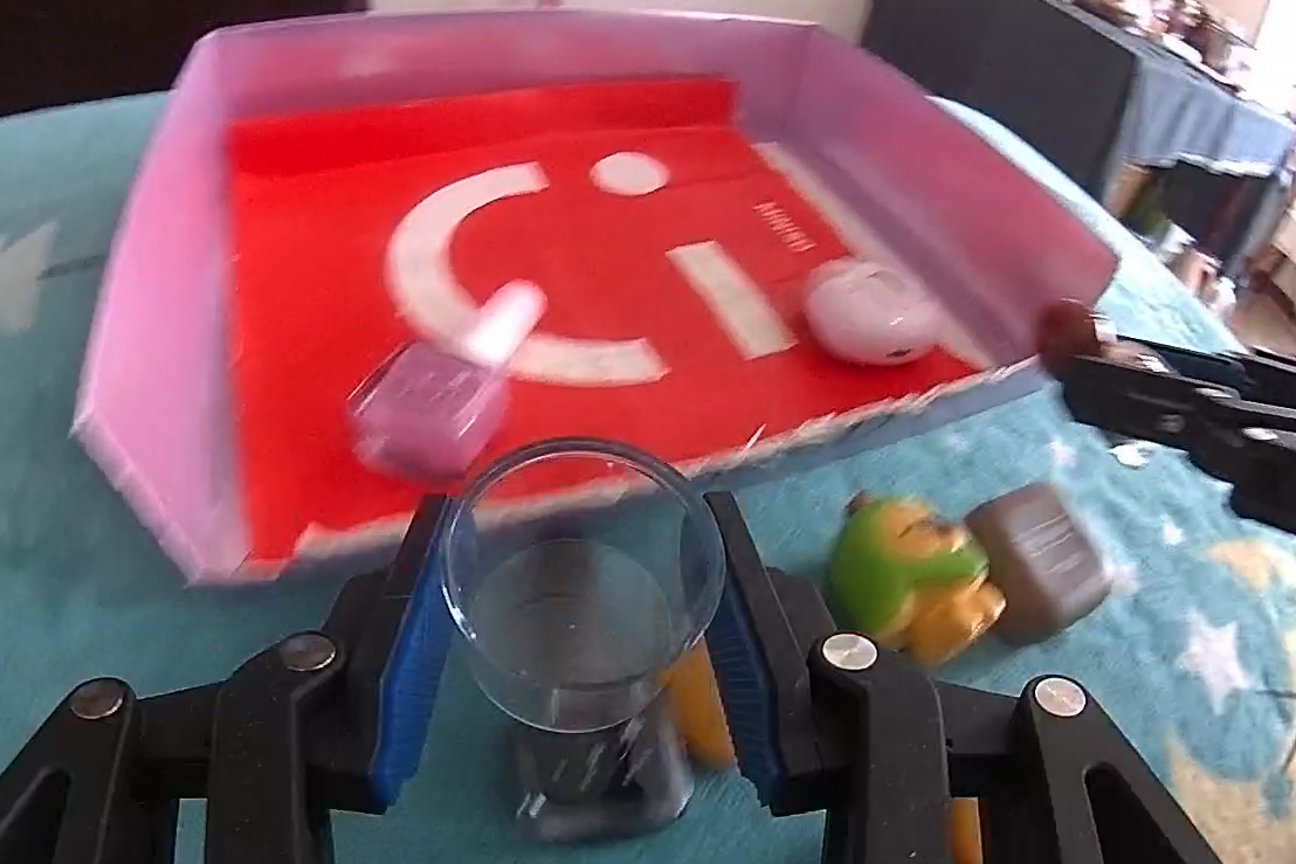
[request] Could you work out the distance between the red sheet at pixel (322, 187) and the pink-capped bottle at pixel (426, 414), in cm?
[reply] ~15.4 cm.
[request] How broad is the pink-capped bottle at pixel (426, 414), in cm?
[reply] ~3.3 cm.
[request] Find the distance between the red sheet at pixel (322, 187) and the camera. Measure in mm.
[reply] ~293 mm.
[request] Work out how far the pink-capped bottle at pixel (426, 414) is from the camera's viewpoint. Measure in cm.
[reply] ~18.3 cm.
